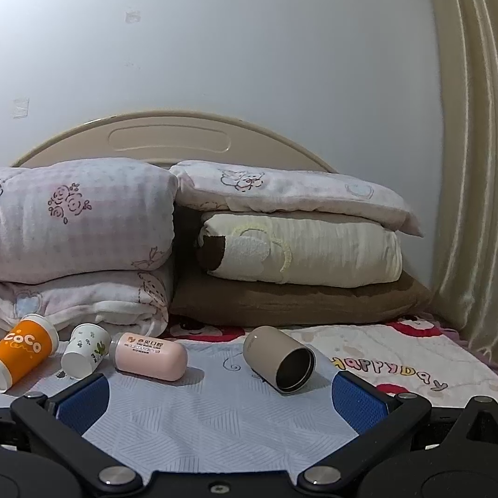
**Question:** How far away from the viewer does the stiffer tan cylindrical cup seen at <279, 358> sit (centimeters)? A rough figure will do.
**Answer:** Somewhere near 48 centimetres.

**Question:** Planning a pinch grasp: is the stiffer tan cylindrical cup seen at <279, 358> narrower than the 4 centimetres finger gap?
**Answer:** no

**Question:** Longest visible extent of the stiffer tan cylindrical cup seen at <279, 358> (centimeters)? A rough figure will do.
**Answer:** 12 centimetres or so.

